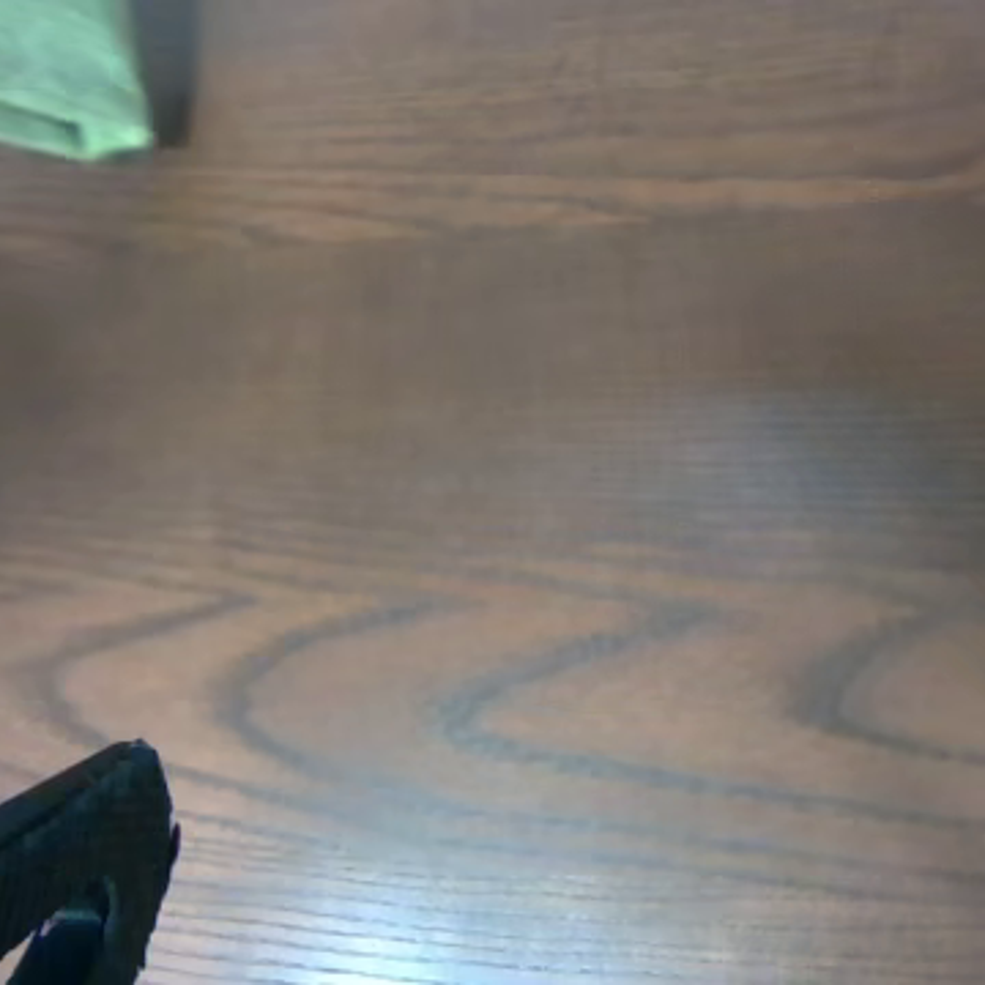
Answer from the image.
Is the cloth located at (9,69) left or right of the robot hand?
Left

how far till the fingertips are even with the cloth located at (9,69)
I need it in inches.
14.1 in

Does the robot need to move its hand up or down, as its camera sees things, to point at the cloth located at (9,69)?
Up

